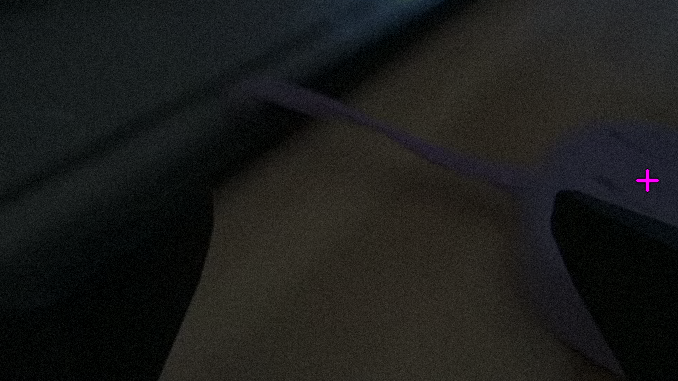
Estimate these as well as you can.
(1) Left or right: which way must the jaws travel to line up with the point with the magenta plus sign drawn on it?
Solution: right
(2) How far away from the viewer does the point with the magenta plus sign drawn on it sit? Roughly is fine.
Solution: approximately 18 centimetres
